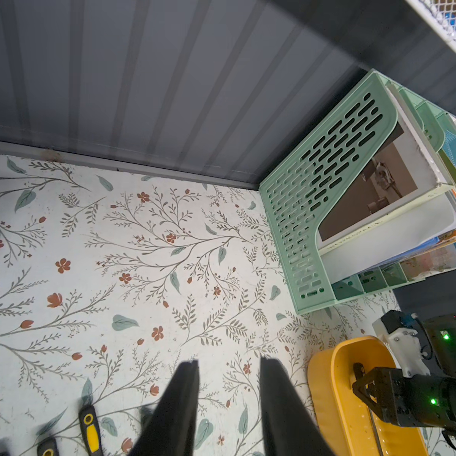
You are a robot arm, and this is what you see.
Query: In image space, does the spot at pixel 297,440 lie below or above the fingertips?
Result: below
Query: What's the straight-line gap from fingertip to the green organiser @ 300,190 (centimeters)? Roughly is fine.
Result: 39
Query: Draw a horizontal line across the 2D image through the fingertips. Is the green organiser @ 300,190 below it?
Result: no
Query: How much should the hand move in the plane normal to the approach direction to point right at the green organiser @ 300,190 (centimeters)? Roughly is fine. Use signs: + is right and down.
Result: 13, 6
